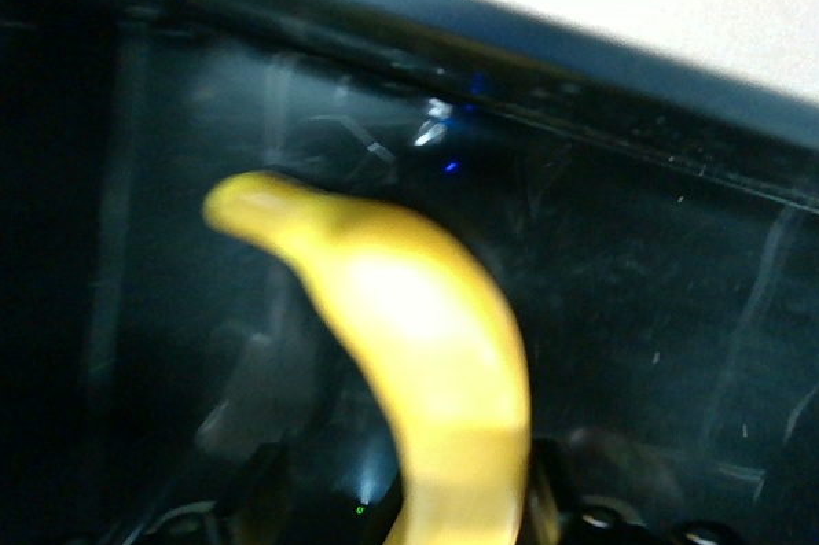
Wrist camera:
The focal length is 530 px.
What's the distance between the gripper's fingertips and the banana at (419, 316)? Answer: I estimate 0.059 metres.
